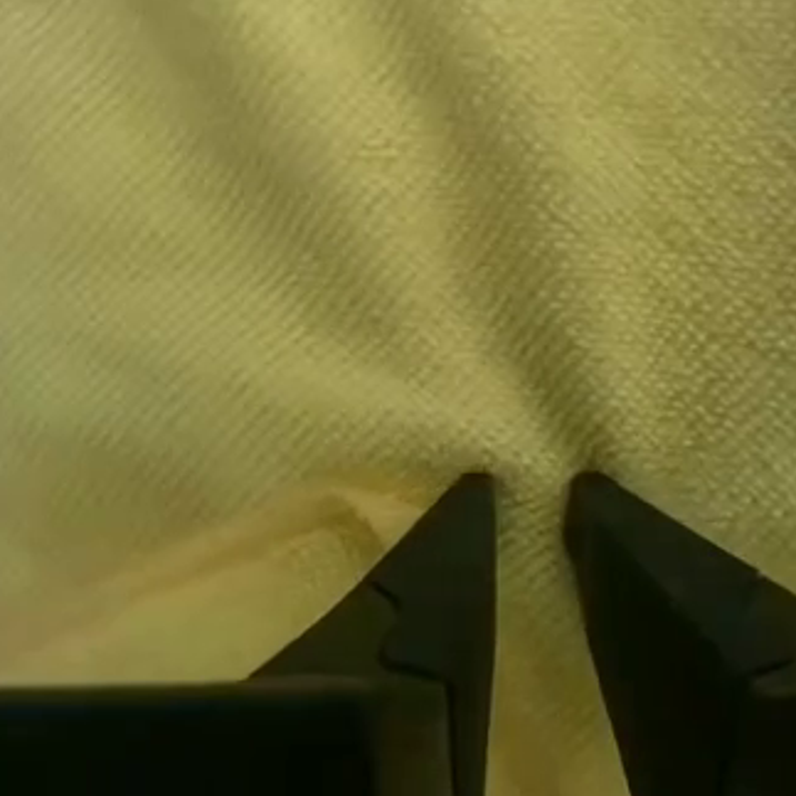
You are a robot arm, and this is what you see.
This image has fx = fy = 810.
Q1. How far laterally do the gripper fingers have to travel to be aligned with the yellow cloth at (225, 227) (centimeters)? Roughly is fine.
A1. It's 5 centimeters left.

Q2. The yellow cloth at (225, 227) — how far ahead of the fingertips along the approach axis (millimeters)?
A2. That'd be 18 millimeters.

